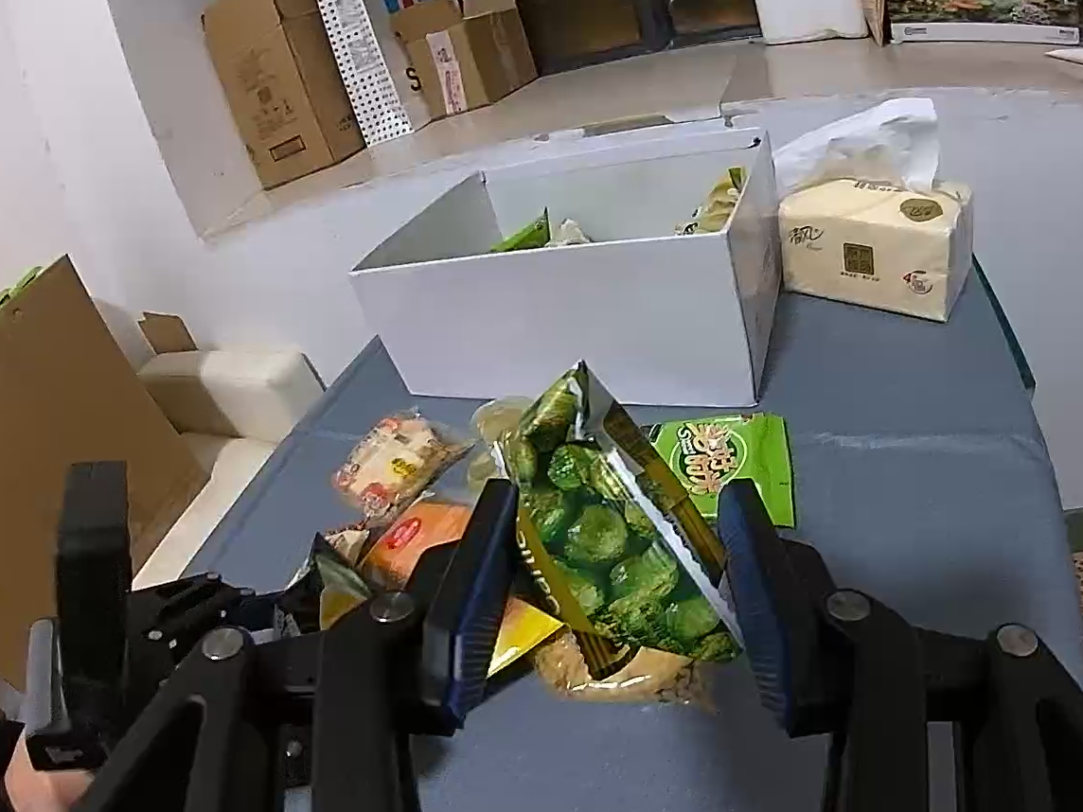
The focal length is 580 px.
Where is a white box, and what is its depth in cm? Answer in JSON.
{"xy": [669, 317], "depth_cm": 33.2}
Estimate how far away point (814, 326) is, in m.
0.405
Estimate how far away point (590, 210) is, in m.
0.533
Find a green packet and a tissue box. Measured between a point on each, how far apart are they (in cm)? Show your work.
Green packet: at (622, 556), depth ≈ 9.4 cm
Tissue box: at (859, 240), depth ≈ 37.7 cm
Difference in the image plane ≈ 20.1 cm
Depth difference = 37.7 - 9.4 = 28.3 cm
Total distance = √(difference in the image plane² + depth difference²) = √(20.1² + 28.3²) = 34.7 cm
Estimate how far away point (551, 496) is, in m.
0.100
